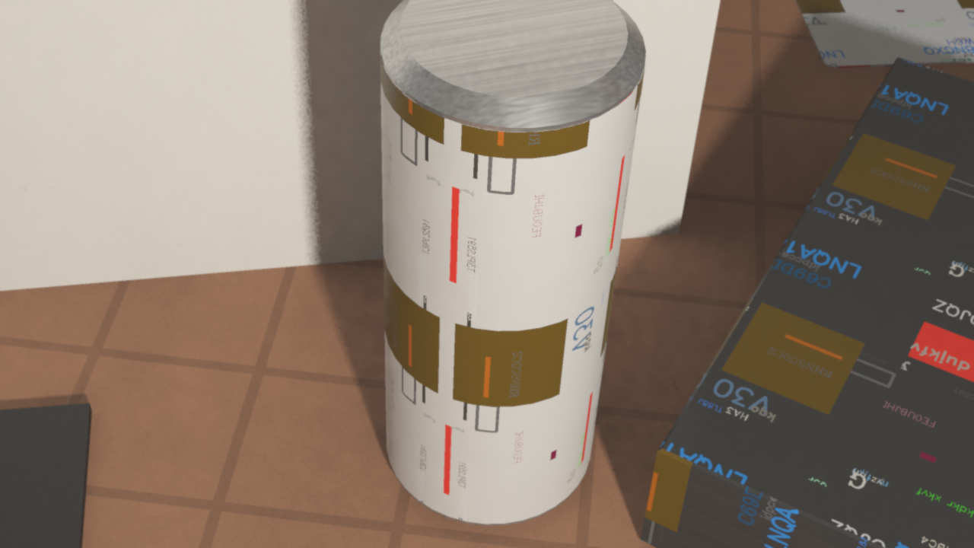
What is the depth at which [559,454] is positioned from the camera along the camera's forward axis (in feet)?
1.150

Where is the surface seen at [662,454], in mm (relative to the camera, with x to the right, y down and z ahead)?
(41, 42, 339)

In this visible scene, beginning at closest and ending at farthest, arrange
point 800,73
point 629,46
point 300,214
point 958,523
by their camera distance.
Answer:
point 629,46
point 958,523
point 300,214
point 800,73

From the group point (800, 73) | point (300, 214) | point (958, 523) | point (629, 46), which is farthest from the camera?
point (800, 73)

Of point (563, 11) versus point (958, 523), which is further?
point (958, 523)

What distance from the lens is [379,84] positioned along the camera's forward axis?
38.8cm

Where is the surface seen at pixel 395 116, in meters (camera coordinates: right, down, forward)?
(-0.018, -0.031, 0.288)

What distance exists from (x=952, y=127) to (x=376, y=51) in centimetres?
17.3

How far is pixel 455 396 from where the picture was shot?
330mm

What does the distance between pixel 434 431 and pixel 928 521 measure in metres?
0.114

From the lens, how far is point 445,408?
334mm

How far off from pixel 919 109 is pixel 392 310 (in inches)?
7.51

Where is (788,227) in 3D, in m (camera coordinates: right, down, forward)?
(0.093, -0.014, 0.450)

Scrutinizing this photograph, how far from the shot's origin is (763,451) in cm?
34.0

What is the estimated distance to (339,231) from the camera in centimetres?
42.3

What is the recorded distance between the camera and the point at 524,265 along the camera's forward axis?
0.299 meters

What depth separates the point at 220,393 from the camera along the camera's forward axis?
0.394 metres

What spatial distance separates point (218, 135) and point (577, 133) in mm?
145

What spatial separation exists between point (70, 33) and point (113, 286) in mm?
87

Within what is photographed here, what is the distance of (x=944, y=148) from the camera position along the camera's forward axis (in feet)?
1.383

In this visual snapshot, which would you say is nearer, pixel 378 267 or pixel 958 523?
pixel 958 523

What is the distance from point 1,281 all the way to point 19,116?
0.060 meters
